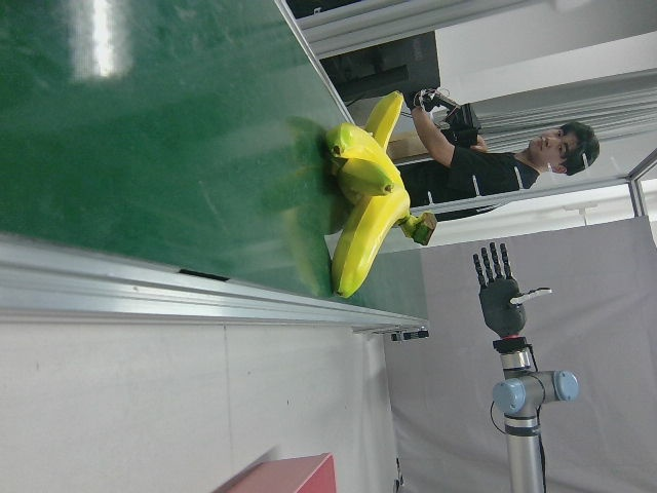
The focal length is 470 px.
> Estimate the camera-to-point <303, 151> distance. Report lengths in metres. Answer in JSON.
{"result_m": 0.42}
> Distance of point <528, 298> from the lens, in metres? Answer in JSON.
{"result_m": 1.29}
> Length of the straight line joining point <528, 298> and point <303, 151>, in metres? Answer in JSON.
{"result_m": 1.06}
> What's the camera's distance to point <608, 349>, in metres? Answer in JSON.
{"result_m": 1.54}
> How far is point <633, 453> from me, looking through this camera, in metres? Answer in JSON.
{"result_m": 1.48}
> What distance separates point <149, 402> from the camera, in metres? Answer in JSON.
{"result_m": 0.49}
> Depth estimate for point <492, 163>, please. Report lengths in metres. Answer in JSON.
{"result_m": 1.91}
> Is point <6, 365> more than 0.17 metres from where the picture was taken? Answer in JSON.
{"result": true}
